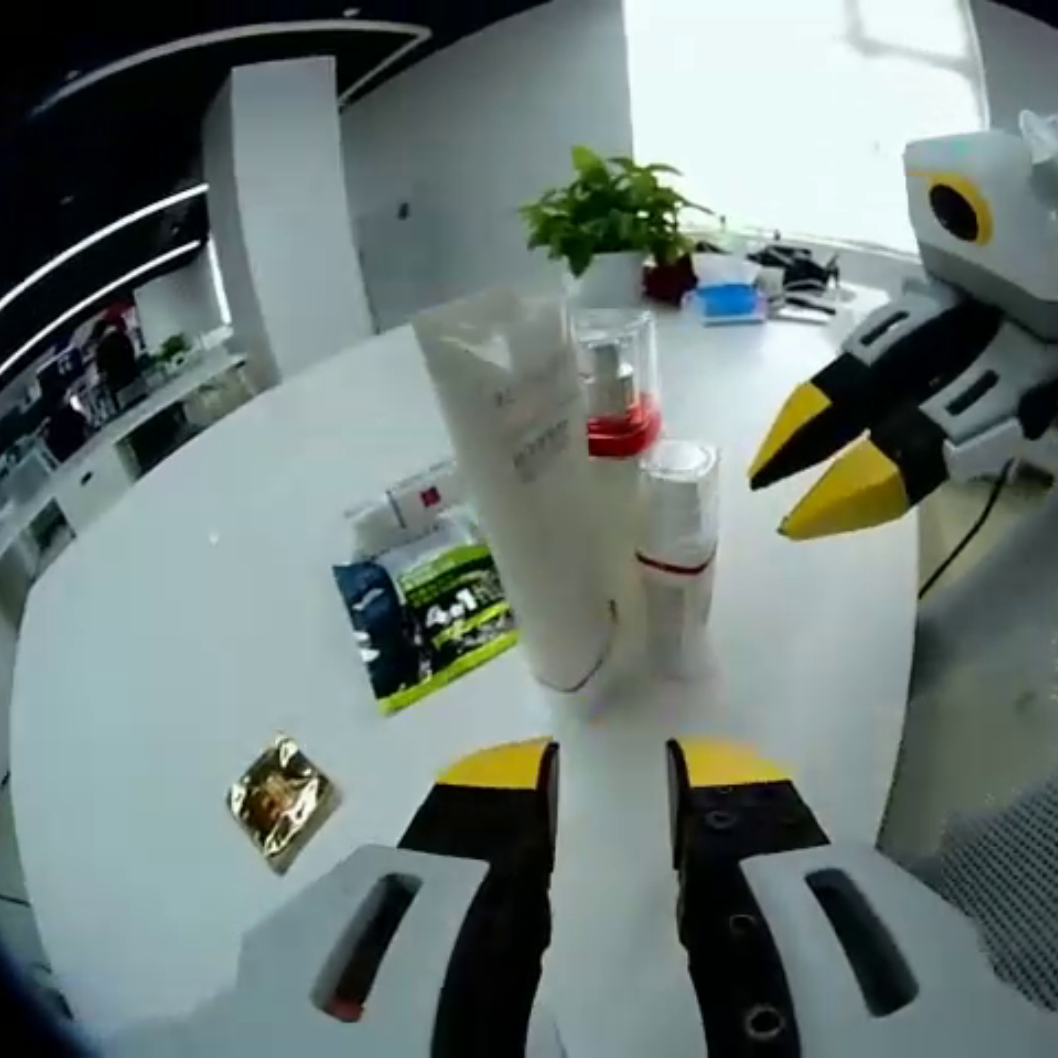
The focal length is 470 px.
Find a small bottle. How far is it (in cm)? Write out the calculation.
Position in the image: (677, 534)
Edge pixels: (638, 558), (713, 558)
Apparent span = 713 - 638 = 75 px
Physical span: about 2.9 cm
Depth = focal length * physical span / apparent span = 470 * 2.9 / 75 = 18.2 cm
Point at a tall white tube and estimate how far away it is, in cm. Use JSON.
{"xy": [501, 362], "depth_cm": 11.1}
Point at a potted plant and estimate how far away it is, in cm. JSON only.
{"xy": [613, 219], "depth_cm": 74.3}
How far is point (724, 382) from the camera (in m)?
0.533
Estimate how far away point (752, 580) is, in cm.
27.8
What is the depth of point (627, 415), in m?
0.168
